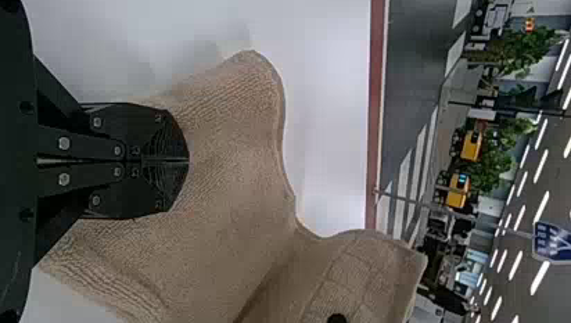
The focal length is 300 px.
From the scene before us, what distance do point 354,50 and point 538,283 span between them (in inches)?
339.35

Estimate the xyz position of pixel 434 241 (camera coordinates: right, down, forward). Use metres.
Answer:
(4.188, 2.260, 8.345)

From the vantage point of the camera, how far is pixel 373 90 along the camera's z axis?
2.917 m

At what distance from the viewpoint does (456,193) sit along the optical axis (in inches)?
277.93

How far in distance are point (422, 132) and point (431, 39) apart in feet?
5.100

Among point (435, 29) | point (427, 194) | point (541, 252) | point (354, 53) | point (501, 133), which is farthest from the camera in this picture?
point (501, 133)

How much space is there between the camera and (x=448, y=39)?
542.7 cm

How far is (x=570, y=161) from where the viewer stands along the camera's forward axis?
22.136 feet

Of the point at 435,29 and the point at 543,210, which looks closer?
the point at 435,29

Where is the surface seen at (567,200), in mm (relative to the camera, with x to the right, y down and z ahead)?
(6014, 828, 6276)

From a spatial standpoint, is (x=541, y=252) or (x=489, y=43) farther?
(x=489, y=43)

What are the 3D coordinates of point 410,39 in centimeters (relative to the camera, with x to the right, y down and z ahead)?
(149.8, -145.7, 354.1)

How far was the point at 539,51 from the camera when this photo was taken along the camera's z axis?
727.9 centimetres

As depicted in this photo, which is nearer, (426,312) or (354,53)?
(354,53)

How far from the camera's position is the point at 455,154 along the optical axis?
9.317m

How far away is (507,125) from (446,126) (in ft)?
19.604

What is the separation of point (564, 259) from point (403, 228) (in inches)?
135.28

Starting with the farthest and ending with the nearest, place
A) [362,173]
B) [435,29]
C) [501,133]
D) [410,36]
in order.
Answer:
[501,133]
[435,29]
[410,36]
[362,173]

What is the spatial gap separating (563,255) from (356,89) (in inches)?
124.88

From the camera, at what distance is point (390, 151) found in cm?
388.6

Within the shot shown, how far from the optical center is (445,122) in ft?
23.552

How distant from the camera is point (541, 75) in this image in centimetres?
1036.1

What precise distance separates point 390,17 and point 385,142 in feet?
4.650
